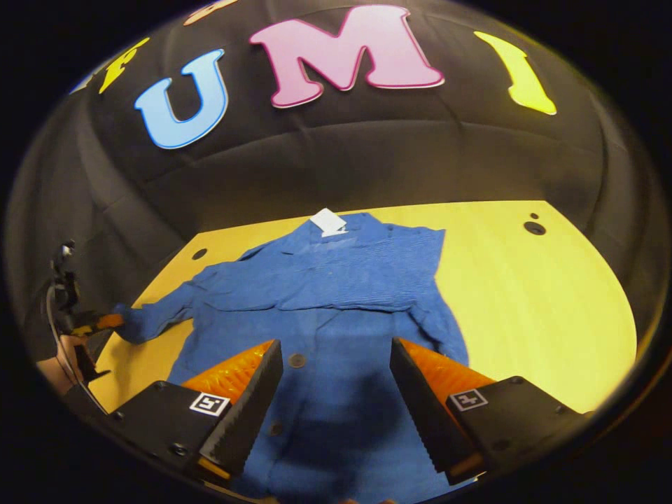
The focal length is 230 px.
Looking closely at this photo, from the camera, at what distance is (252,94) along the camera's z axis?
1.184 ft

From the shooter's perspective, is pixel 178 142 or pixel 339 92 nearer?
pixel 339 92

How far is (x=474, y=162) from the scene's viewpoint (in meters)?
0.418

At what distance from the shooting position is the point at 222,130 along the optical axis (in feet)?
1.414

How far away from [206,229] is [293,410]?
2.400 feet

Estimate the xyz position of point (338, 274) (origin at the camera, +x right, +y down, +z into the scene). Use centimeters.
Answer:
(0.4, 4.2, 37.5)

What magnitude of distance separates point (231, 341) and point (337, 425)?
0.217 m

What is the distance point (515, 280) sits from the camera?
0.258 m

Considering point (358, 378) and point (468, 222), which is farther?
point (468, 222)

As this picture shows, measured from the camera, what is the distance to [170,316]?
1.210ft

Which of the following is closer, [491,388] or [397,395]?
[491,388]

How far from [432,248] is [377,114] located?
331 millimetres

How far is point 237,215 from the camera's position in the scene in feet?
2.121

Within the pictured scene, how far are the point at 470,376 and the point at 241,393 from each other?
0.112 m

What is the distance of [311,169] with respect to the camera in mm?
508

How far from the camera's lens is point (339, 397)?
19.9 centimetres

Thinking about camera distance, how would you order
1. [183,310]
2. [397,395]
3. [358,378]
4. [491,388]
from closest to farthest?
[491,388]
[397,395]
[358,378]
[183,310]

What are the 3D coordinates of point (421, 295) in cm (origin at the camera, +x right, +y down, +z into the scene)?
(11.6, 6.5, 28.2)

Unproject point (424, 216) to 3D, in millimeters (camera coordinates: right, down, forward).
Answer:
(204, -93, 482)

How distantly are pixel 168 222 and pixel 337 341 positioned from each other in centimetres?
79.6

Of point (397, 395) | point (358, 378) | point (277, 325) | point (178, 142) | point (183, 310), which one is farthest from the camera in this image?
point (178, 142)

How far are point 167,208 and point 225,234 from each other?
280 millimetres

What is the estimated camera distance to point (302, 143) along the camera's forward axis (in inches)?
18.03
